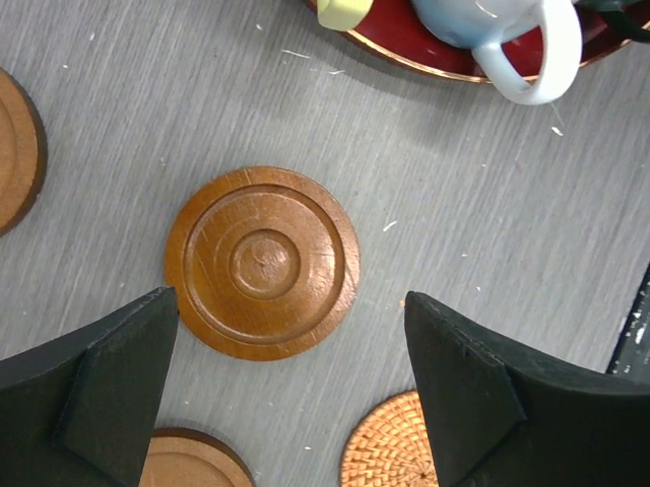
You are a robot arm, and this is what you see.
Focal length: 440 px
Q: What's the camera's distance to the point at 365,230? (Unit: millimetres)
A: 265 mm.
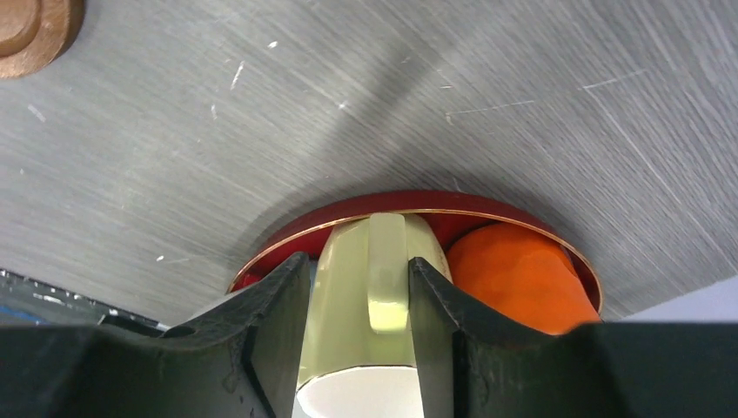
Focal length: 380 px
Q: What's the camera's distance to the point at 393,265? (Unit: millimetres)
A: 156 mm.
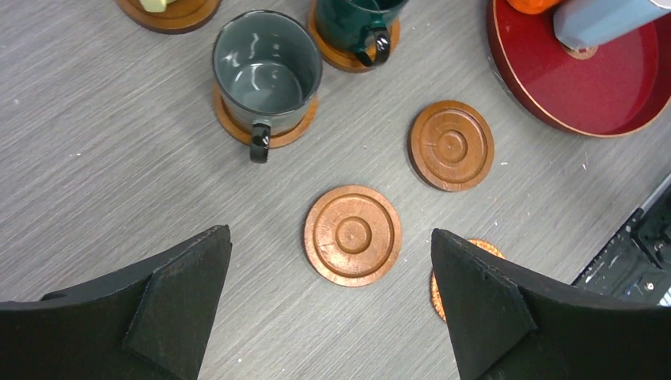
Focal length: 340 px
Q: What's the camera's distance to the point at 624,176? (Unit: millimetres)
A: 469 mm.
